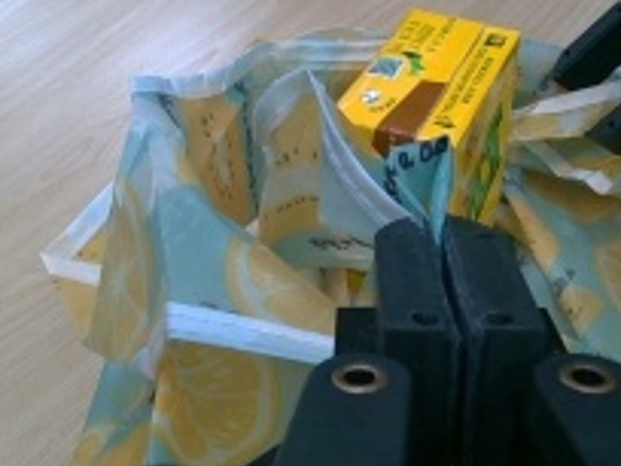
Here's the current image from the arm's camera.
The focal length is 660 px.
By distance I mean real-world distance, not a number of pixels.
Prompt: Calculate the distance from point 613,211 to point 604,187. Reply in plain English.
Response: The 3D distance between point 613,211 and point 604,187 comes to 1.2 cm.

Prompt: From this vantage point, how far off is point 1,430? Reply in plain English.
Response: Point 1,430 appears at a camera distance of 26.0 cm.

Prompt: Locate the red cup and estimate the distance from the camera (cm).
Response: I don't see a red cup.

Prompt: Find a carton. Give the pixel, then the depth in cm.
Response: 436,98, 19.1 cm

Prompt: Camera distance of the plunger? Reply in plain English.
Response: I can't tell, because I don't see any plunger.

